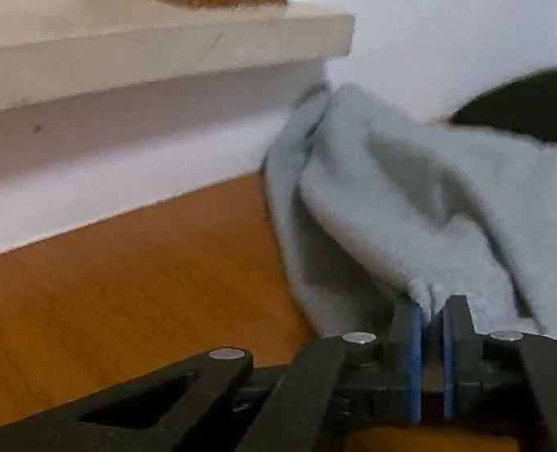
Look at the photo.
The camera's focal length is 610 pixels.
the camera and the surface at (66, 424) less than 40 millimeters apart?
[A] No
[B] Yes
A

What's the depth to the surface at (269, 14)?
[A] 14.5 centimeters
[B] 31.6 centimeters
B

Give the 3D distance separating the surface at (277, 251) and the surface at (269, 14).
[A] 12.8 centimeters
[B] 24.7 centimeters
A

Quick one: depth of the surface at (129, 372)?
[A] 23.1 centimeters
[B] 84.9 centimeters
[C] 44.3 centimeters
A

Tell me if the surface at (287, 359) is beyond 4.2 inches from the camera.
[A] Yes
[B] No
A

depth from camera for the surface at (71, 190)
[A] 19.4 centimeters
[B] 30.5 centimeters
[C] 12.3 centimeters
B

